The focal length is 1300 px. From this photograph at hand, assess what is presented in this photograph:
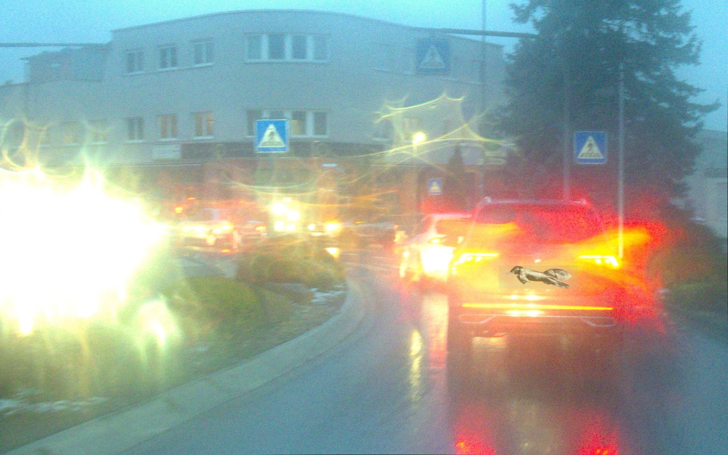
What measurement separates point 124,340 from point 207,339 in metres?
1.24

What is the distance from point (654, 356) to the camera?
12320mm

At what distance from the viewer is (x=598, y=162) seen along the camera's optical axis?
3026cm

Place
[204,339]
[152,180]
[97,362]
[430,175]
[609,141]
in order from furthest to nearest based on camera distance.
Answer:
[152,180]
[430,175]
[609,141]
[204,339]
[97,362]

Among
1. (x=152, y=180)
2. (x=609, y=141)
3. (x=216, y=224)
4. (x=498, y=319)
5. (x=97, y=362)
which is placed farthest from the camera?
(x=152, y=180)

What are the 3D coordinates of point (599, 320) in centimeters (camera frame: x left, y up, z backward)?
(-226, -92, -1233)

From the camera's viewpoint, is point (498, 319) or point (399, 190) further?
point (399, 190)

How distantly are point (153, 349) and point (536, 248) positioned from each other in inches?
169

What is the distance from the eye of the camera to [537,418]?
1236 centimetres

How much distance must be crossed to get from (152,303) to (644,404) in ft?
15.4

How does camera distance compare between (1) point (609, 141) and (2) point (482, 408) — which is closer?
(2) point (482, 408)

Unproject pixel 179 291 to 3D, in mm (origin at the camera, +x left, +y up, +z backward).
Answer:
(1859, -695, -13268)

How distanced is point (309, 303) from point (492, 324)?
5.41 m

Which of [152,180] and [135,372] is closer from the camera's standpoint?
[135,372]

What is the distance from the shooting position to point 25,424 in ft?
26.8

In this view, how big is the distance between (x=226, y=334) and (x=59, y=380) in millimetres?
2602

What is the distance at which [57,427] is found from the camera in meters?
8.24

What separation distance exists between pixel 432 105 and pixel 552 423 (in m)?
56.3

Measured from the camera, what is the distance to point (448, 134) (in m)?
69.2

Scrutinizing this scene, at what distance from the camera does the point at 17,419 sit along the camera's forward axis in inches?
327

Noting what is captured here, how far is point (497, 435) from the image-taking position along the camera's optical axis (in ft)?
40.7

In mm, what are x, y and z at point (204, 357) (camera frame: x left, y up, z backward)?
(1311, -1116, -10852)

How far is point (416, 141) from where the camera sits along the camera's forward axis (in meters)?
66.7
